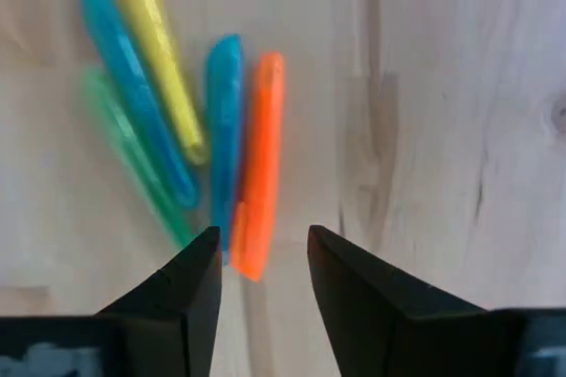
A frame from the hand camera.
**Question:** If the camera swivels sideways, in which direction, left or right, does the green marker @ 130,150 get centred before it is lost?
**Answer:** left

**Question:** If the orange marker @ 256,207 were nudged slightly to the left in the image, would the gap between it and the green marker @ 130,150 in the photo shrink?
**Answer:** yes

